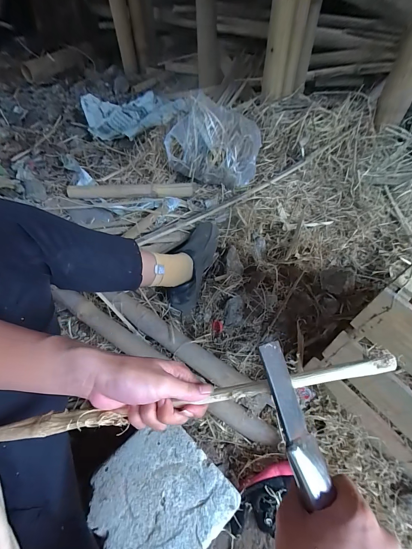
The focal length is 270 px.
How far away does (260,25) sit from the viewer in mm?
1509

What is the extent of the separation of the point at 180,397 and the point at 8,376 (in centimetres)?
18.2

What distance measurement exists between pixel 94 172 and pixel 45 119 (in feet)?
1.786

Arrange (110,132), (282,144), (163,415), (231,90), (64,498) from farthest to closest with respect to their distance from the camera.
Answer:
(231,90) → (110,132) → (282,144) → (64,498) → (163,415)

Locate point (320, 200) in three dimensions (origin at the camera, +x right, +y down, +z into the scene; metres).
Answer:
(0.368, -0.227, 0.935)

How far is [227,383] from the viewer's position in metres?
0.543

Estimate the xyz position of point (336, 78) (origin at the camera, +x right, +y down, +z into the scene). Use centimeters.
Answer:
(60.9, -90.5, 143.6)

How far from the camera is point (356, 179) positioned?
0.949m

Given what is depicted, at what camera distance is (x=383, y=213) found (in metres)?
0.869

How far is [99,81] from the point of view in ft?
5.426

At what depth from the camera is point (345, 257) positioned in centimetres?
82.0

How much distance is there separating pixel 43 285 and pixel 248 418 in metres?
0.440

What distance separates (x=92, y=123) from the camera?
1.287 meters

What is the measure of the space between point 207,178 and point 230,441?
0.803 meters

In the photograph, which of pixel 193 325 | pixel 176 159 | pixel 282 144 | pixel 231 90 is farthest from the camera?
pixel 231 90

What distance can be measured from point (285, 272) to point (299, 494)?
1.981 ft

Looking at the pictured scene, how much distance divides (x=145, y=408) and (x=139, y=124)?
4.364 ft

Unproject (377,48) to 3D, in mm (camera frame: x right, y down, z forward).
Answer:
(768, -998, 1396)

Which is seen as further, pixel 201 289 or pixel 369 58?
pixel 369 58

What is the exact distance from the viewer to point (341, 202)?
0.922 metres

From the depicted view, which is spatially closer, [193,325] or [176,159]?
[193,325]

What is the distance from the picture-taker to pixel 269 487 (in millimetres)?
416

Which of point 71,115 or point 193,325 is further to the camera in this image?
point 71,115
